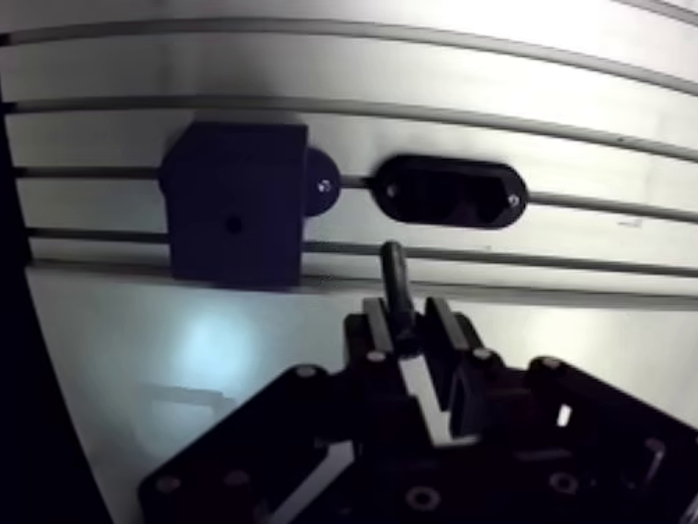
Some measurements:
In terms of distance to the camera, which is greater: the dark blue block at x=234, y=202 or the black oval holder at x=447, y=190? The black oval holder
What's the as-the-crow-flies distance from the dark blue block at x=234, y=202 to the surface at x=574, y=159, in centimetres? Around 22.8 cm
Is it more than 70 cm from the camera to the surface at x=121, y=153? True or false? False
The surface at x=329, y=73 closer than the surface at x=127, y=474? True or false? True
